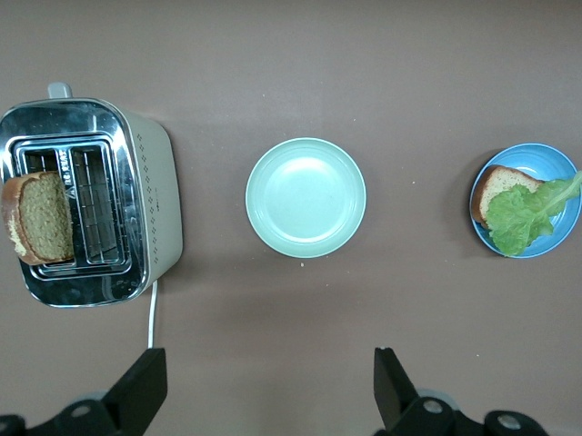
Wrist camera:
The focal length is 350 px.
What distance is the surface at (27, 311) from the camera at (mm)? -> Roughly 608 millimetres
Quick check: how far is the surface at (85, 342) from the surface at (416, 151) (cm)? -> Roughly 67.1 centimetres
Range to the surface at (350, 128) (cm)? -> Roughly 59.1 centimetres
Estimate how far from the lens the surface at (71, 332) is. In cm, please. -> Roughly 61.7 centimetres
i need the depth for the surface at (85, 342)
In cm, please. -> Roughly 62.1 centimetres
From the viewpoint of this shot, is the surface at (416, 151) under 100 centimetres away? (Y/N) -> Y
